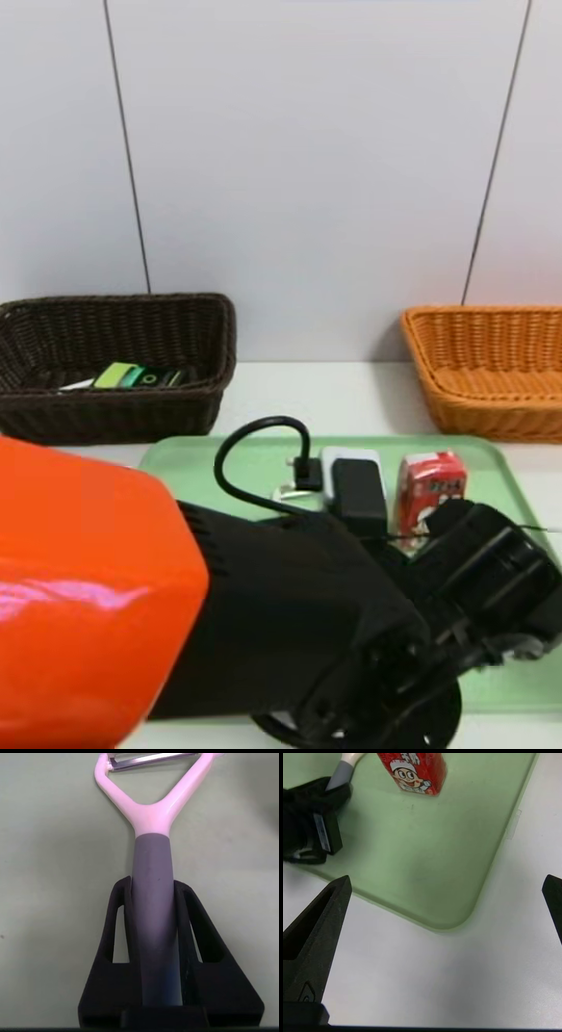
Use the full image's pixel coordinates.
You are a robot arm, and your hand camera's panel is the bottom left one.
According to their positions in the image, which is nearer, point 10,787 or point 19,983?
point 19,983

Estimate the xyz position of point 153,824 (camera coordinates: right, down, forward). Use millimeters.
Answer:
(7, -33, 121)

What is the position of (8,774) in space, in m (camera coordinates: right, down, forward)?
(-0.085, -0.076, 0.159)

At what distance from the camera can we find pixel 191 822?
0.14 m

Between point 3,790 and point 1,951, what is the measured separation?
3.98 inches

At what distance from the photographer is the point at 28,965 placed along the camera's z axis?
13.2 cm

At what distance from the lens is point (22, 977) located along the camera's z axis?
5.16 inches

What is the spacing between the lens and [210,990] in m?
0.07

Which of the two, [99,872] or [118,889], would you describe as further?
[99,872]

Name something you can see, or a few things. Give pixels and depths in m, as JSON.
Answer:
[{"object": "peeler", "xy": [152, 869], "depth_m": 0.110}]

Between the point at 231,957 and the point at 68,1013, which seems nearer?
the point at 231,957

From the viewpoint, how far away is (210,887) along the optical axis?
0.13 meters

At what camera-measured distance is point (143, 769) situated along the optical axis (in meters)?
0.15

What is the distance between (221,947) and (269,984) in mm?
59

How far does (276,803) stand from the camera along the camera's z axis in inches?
5.34

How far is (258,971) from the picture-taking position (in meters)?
0.12

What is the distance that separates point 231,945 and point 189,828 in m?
0.07
